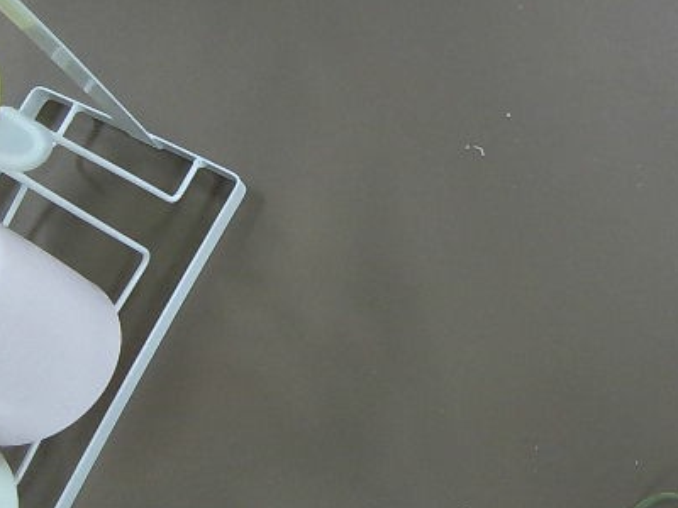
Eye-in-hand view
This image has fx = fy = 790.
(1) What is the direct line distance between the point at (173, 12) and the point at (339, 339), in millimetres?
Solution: ~216 millimetres.
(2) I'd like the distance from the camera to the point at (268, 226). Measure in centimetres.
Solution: ~42.7 centimetres.
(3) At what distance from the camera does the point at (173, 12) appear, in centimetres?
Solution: ~46.6 centimetres.
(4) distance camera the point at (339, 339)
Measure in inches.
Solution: ~16.0 inches.
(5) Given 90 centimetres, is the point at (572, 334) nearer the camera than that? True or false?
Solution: True.
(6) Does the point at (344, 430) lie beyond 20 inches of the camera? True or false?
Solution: False.
